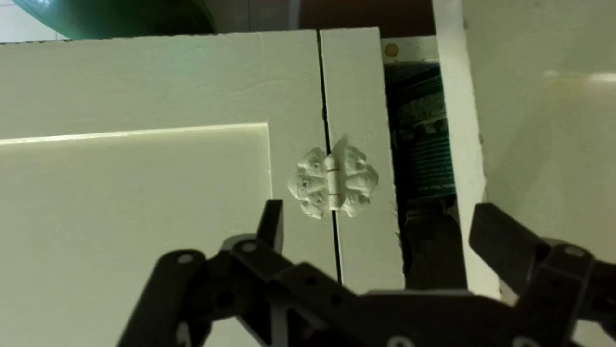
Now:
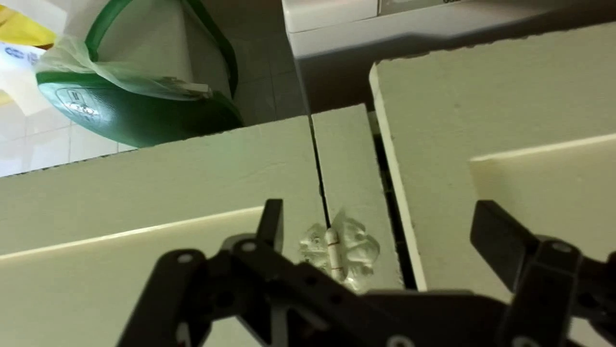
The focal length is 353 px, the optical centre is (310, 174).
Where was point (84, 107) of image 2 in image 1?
out of view
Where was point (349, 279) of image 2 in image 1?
[345, 206]
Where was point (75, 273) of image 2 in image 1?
[30, 174]
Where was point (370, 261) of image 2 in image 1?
[368, 190]
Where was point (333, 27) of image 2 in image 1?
out of view
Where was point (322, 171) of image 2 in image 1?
[327, 94]
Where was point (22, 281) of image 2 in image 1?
out of view
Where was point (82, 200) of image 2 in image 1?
[38, 90]
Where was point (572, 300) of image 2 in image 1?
on the gripper
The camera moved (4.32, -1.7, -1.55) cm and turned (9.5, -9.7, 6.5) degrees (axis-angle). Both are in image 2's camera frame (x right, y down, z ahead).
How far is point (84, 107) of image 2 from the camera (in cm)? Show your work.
Same point in image 1: out of view, so can't triangulate
Depth ~ 43.6 cm
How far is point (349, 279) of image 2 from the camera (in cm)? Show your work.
Same point in image 1: (345, 206)
Lens distortion: small
Without the rotation = (345, 206) rotated by (-9.5, 9.7, -6.5) degrees = (416, 261)
Disparity in x = 416 - 349 = 67 px
Pixels from centre = 416 - 310 = 106 px
Depth = (focal length * move right - pixels from centre * move ahead) / disparity = (353 * 4.32 - 106 * (-1.55)) / 67 = (1524.96 - (-164.3)) / 67 = 1689.26 / 67 = 25.2 cm
